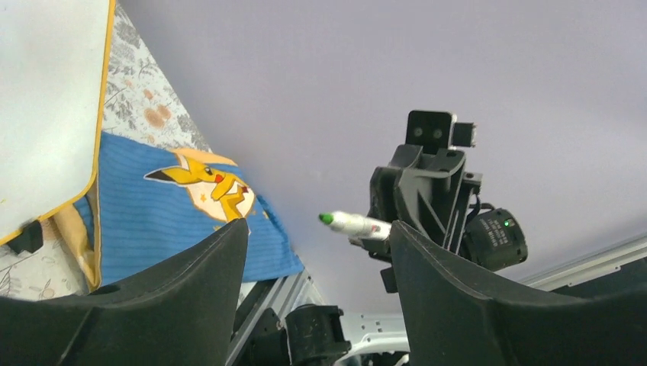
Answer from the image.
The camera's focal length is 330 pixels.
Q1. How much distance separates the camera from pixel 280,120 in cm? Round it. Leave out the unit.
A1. 72

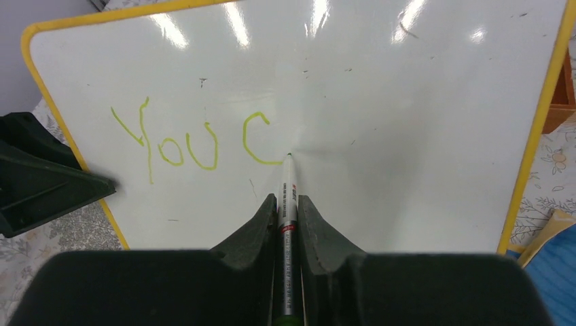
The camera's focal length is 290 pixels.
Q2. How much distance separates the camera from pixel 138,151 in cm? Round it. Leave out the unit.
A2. 24

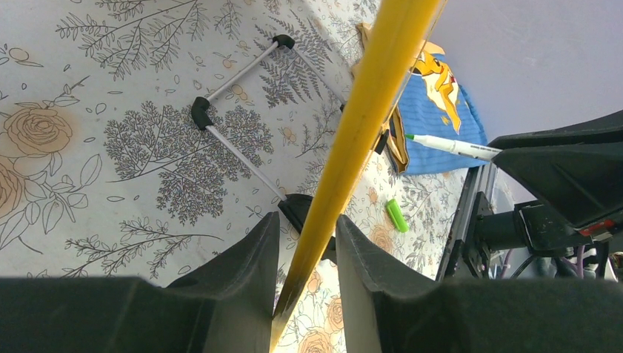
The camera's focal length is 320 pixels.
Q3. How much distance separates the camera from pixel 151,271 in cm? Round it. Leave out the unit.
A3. 19

